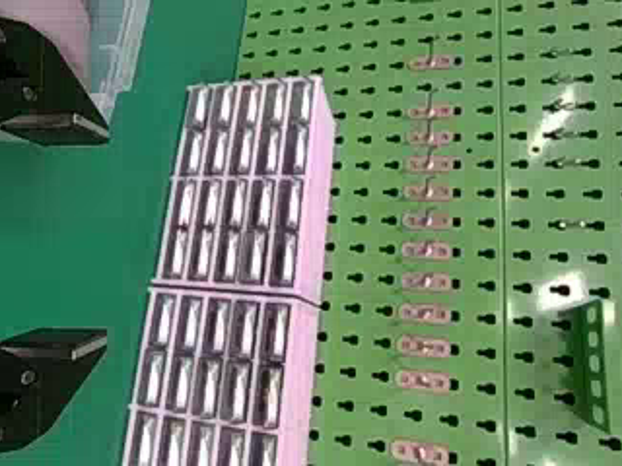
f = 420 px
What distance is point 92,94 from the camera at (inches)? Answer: Around 12.1 in.
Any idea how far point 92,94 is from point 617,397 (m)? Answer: Roughly 0.634 m in a straight line.
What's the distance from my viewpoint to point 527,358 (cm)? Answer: Depth: 62.6 cm.
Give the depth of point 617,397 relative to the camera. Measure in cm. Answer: Its depth is about 50.6 cm.
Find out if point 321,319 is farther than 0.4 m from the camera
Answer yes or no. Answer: yes
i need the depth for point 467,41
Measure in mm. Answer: Its depth is about 764 mm.
